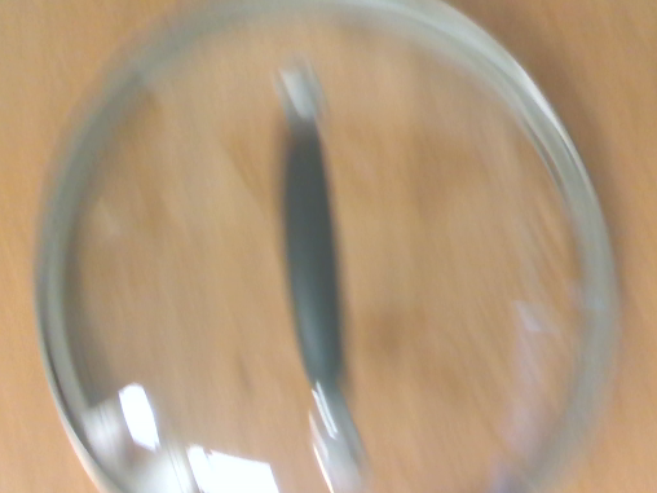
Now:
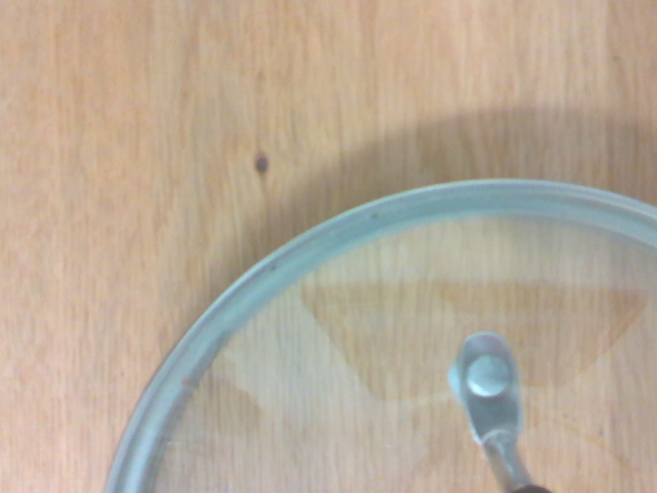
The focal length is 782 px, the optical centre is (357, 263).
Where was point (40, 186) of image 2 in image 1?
[49, 32]
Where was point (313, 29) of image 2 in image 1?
out of view
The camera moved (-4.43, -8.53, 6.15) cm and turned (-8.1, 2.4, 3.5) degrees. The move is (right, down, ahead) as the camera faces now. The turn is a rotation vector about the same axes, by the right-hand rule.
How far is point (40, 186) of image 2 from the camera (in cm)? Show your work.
In image 1: (49, 32)
Lens distortion: small
With the camera's turn undone = (49, 32) rotated by (8.1, -2.4, -3.5) degrees = (-25, -78)
Disparity in y = -78 - 186 = -264 px
Pixels from centre = -78 - 263 = -341 px
Depth = (focal length · move down - pixels from centre · move ahead) / disparity = (782 · (-8.53) - (-341) · 6.15) / (-264) = (-6670.46 - (-2097.15)) / (-264) = -4573.31 / (-264) = 17.3 cm
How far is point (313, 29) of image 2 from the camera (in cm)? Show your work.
In image 1: out of view, so can't triangulate
Depth by eye ≈ 17.8 cm
